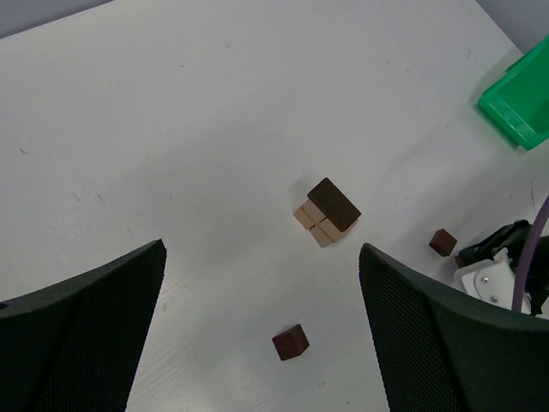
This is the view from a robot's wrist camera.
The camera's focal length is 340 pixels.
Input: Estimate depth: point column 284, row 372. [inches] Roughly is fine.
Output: 16 inches
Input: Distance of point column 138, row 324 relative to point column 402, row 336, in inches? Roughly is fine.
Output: 4 inches
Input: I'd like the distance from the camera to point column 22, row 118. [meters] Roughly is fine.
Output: 0.43 meters
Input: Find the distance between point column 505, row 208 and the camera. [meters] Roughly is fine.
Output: 0.55 meters
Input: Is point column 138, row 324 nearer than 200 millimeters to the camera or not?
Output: Yes
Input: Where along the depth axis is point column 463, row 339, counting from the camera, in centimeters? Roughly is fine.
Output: 7 centimeters
